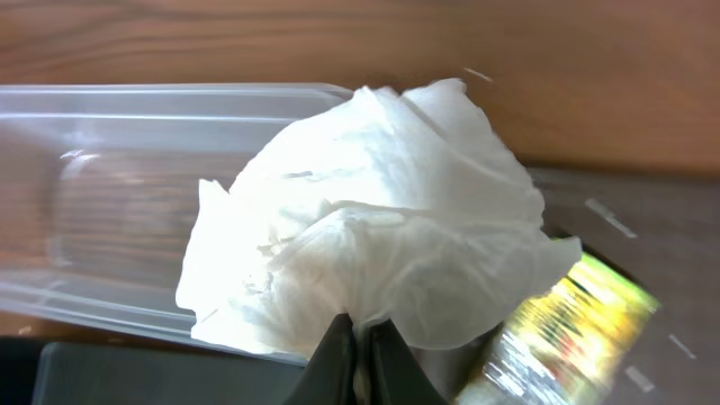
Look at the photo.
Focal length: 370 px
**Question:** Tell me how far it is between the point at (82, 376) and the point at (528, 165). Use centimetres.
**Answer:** Best guess: 37.8 cm.

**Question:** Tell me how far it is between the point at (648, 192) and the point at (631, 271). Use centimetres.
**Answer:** Best guess: 5.1 cm.

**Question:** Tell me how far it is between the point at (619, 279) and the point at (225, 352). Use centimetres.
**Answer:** Best guess: 26.8 cm.

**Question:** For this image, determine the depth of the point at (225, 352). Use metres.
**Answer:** 0.268 m from the camera.

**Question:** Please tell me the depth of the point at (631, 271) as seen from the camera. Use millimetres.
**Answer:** Depth: 221 mm.

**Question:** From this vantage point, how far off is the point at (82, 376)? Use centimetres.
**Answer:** Maybe 29.0 cm.

